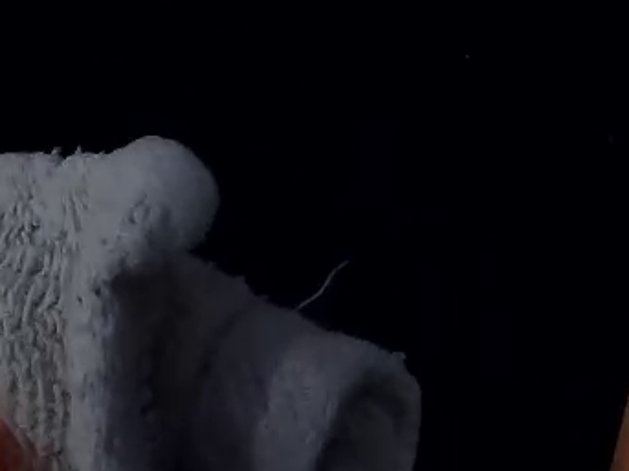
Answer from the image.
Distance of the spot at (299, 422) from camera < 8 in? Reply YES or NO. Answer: YES
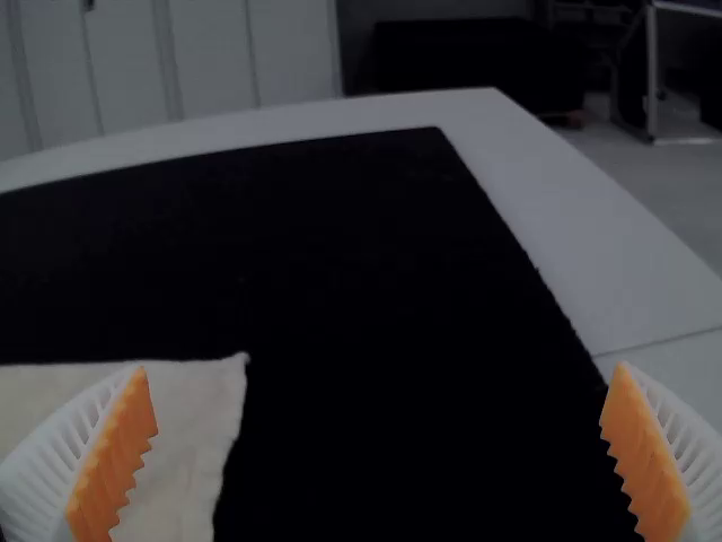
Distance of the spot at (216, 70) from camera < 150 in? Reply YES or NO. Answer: YES
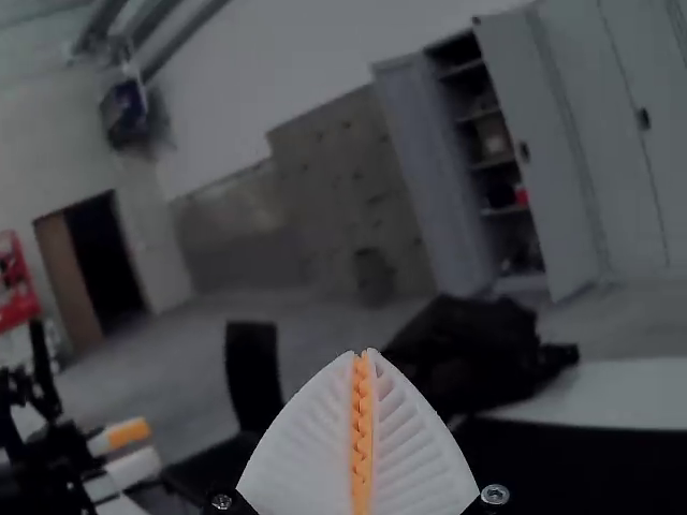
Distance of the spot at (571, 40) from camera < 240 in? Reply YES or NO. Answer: YES
